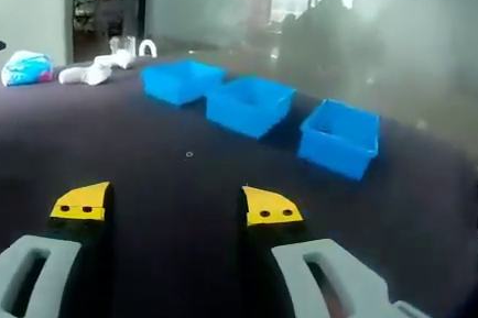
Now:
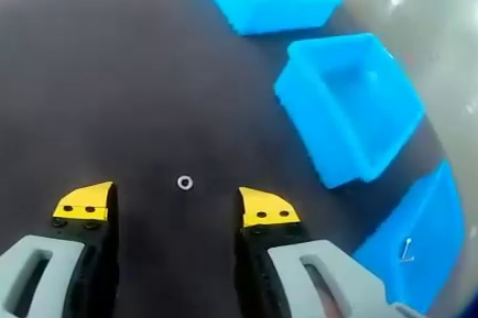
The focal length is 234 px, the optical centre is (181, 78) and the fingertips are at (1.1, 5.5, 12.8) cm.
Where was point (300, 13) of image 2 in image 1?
[204, 82]
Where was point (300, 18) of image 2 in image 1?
[205, 84]
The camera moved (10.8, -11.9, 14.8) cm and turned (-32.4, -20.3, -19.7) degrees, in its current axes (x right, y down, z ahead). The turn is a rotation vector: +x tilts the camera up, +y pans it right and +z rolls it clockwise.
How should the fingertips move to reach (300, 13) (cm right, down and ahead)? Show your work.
In image 1: (204, 82)
Lens distortion: too large to triangulate
Depth ≈ 24.2 cm
Right of the camera ≈ 14.0 cm
Down from the camera ≈ -7.6 cm
From the fingertips = (right, down, depth) - fingertips = (14.0, -7.6, 24.2) - (1.1, 5.5, 12.8) = (12.9, -13.1, 11.4) cm
Between the fingers? no
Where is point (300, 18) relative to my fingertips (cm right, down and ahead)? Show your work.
In image 1: (205, 84)
Lens distortion: too large to triangulate
Depth ≈ 24.8 cm
Right of the camera ≈ 14.2 cm
Down from the camera ≈ -7.2 cm
From the fingertips = (right, down, depth) - fingertips = (14.2, -7.2, 24.8) - (1.1, 5.5, 12.8) = (13.1, -12.7, 12.0) cm
Between the fingers? no
